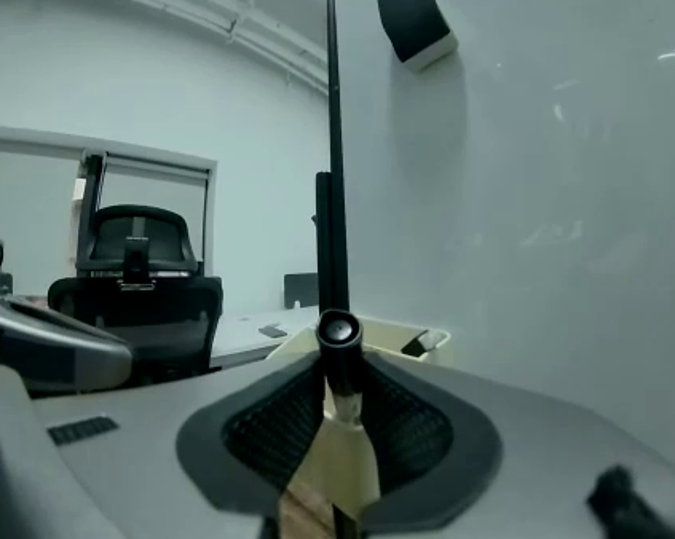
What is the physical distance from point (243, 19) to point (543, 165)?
2147mm

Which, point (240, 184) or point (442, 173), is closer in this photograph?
point (442, 173)

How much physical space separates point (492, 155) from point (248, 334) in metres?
1.159

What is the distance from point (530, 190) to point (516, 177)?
13 millimetres

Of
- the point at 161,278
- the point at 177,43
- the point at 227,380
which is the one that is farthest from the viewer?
the point at 177,43

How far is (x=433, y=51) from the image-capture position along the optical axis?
0.474 feet

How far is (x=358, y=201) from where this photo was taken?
242 mm

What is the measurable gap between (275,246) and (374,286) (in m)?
1.741

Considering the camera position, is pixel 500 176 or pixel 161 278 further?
pixel 161 278

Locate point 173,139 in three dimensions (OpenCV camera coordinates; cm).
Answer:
(-111.1, -83.5, 128.5)

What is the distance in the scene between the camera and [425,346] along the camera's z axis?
147mm

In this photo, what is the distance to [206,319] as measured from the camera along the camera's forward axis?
0.760m

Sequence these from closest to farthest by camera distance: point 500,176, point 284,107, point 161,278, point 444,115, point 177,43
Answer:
point 500,176 → point 444,115 → point 161,278 → point 177,43 → point 284,107

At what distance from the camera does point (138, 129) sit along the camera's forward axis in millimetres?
1121

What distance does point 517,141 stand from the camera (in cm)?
12.4

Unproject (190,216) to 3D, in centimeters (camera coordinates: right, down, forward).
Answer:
(-104.8, -35.7, 153.6)

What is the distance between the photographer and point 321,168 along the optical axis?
2199mm

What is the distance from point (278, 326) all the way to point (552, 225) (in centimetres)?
123.8

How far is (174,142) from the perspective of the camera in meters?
1.295

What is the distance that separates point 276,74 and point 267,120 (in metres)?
0.549

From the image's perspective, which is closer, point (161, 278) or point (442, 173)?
point (442, 173)

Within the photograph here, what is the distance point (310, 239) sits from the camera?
6.922 feet

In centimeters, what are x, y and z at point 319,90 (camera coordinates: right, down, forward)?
(-18.5, -179.1, 201.8)
